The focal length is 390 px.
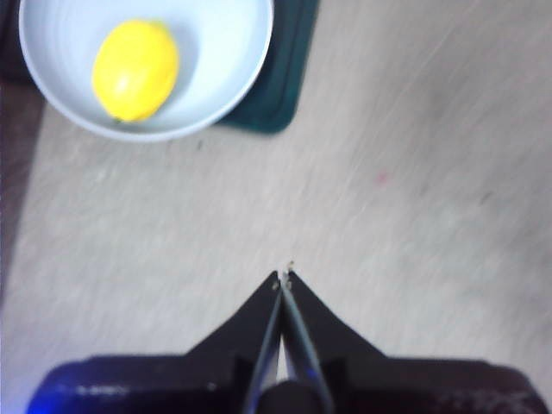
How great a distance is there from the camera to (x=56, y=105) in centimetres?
30.1

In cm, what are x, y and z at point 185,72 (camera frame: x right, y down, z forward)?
(-8.1, -11.2, 32.7)

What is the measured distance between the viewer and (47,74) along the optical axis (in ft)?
1.017

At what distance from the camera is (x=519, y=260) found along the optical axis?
0.328 meters

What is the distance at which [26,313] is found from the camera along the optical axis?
0.323m

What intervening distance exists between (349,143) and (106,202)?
21.2cm

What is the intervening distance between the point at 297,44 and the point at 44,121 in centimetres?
22.5

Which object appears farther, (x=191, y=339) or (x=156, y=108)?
(x=191, y=339)

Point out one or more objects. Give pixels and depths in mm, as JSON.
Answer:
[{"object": "plate", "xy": [220, 52], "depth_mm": 326}, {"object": "lemon", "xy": [134, 70], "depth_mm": 277}]

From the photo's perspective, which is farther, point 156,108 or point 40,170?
point 40,170

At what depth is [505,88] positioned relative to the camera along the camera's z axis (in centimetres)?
33.5

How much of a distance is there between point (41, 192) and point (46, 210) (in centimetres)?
1.6

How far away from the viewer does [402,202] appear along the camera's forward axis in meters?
0.330

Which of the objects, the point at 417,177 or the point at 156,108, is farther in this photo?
the point at 417,177

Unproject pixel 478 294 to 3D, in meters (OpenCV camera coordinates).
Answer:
(0.163, 0.074, 0.326)

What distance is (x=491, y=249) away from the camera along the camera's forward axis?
328 millimetres

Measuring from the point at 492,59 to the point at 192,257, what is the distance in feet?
1.007

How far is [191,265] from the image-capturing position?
326mm
